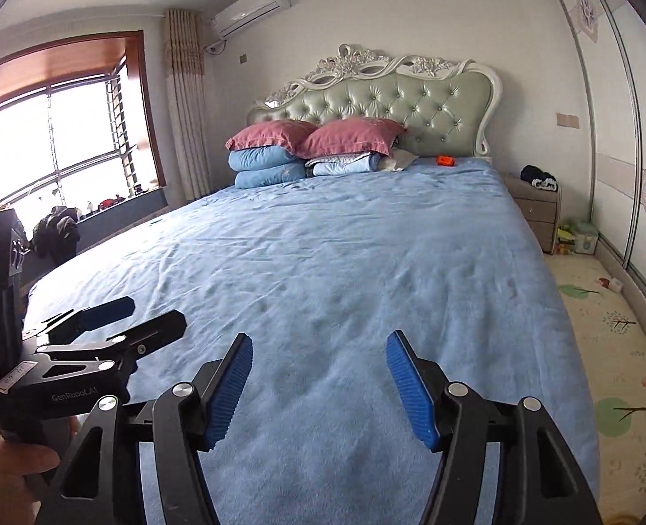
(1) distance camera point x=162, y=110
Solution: 183.3 cm.
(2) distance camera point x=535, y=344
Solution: 22.0 cm.
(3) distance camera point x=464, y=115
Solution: 141.7 cm.
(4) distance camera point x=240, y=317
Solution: 36.1 cm.
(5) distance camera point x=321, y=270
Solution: 45.7 cm.
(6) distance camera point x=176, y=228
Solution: 104.7 cm.
